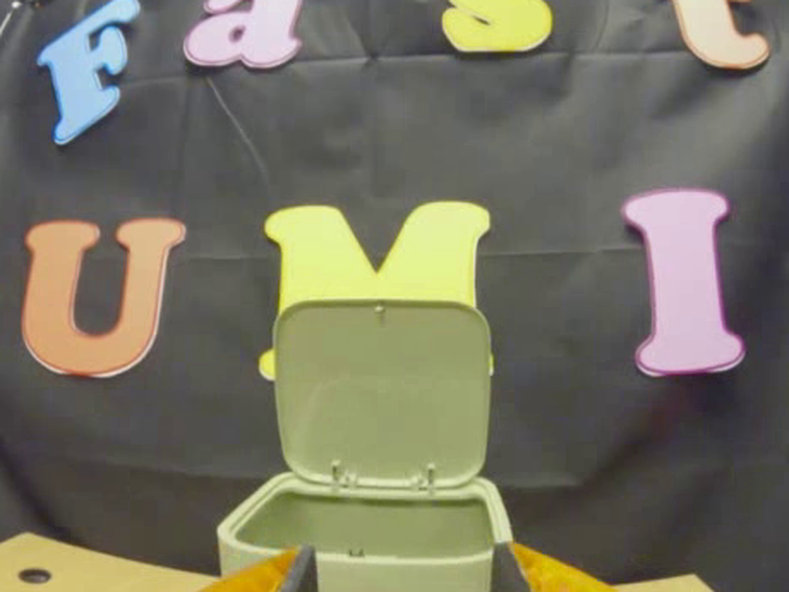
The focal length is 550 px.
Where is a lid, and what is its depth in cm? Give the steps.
Position in the image: (378, 359)
Edge pixels: (275, 393), (489, 393)
Size in pixels = 489 − 275 = 214 px
Physical size ≈ 19.8 cm
Distance = focal length × physical size ÷ size in pixels = 550 × 19.8 ÷ 214 = 50.9 cm
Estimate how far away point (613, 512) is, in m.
0.726
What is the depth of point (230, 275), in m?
0.833
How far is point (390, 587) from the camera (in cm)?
30.8
